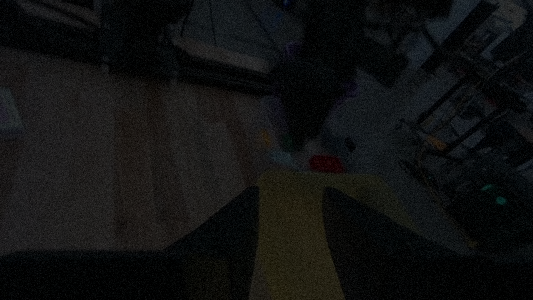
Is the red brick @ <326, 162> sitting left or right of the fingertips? right
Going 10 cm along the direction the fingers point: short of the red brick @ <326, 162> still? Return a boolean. true
